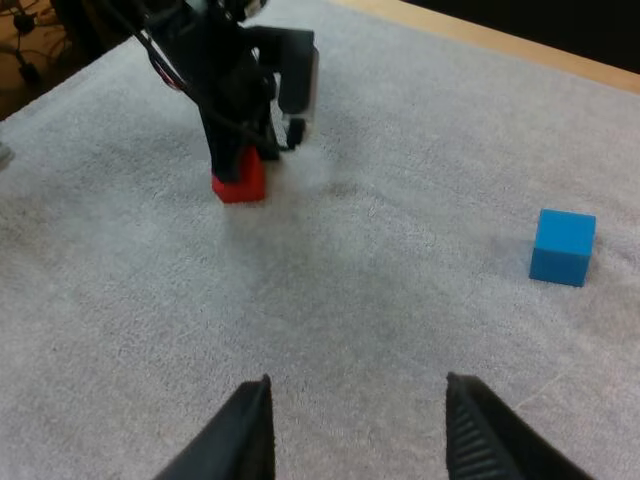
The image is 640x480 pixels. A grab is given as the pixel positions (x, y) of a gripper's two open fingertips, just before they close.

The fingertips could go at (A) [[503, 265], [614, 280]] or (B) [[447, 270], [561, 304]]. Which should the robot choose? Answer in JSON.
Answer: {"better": "A", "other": "misses"}

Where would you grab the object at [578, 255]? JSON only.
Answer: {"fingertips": [[518, 250], [602, 263]]}

